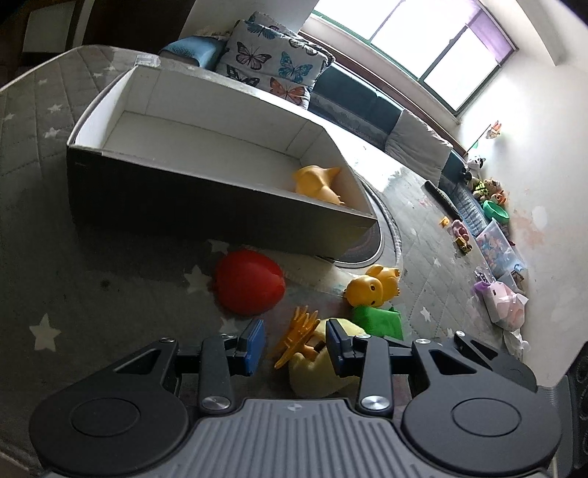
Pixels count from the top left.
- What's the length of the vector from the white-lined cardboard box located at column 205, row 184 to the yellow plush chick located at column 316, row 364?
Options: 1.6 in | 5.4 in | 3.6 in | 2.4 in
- 5.4 in
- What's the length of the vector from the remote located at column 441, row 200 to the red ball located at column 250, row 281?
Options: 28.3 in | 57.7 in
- 28.3 in
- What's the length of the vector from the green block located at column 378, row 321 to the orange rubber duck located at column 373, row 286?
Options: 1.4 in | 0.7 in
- 1.4 in
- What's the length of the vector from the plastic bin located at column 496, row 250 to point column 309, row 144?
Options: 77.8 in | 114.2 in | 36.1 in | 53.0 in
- 77.8 in
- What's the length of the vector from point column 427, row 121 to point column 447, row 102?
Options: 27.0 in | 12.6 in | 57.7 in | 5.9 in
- 27.0 in
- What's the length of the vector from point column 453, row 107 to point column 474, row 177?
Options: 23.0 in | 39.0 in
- 39.0 in
